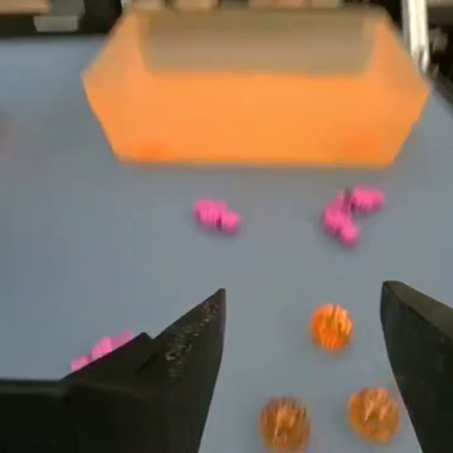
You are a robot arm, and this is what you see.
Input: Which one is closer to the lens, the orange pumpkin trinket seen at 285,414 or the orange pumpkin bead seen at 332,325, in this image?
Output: The orange pumpkin trinket
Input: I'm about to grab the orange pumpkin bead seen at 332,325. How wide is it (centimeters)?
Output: 2.2cm
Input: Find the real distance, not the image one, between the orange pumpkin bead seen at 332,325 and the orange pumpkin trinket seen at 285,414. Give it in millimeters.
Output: 54mm
